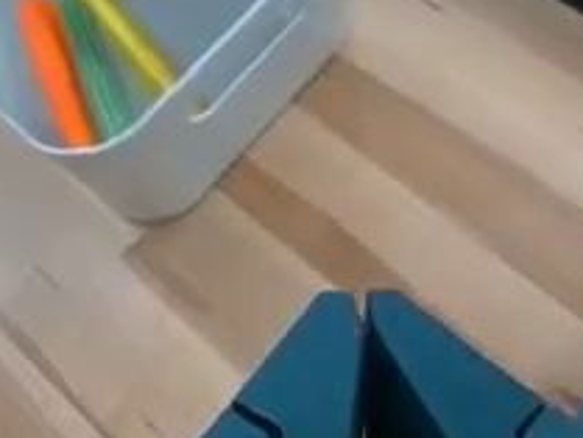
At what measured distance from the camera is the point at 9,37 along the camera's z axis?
1.198 feet

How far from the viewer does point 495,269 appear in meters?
0.31

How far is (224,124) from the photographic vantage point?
0.30 metres

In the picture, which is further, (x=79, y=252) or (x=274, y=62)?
(x=79, y=252)

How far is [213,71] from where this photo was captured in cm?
26.9

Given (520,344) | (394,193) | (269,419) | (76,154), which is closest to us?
(269,419)

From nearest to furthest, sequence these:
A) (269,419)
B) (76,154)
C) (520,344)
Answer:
(269,419)
(76,154)
(520,344)

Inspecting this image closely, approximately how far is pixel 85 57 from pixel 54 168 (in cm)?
4.6

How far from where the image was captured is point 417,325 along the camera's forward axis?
95 millimetres

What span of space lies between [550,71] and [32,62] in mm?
202

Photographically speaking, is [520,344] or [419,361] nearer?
[419,361]

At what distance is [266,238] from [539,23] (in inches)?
5.21

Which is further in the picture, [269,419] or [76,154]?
[76,154]

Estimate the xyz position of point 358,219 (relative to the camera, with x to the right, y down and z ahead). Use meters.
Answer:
(0.024, 0.000, 0.324)

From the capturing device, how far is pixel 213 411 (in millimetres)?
306

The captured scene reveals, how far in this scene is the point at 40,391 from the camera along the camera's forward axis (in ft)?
1.04

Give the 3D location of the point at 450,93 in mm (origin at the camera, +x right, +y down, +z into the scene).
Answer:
(59, -47, 336)

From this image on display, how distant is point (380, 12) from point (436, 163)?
0.07 m

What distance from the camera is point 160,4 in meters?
0.36

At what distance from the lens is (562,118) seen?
0.33m

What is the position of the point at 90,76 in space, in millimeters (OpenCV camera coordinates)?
(-79, -56, 350)

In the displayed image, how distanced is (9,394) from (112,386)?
37 mm
